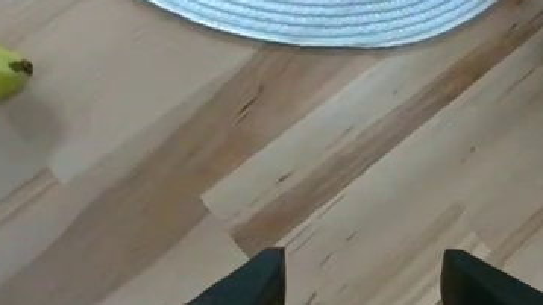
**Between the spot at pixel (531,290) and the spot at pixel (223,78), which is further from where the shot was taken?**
the spot at pixel (223,78)

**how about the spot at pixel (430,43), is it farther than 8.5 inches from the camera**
yes

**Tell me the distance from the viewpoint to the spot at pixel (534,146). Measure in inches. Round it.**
roughly 11 inches

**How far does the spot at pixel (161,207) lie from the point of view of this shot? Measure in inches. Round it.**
roughly 10 inches

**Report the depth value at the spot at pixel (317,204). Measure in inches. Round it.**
roughly 11 inches

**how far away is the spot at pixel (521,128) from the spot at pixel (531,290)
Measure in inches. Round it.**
roughly 9 inches

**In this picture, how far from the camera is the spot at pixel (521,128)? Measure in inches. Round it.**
roughly 11 inches

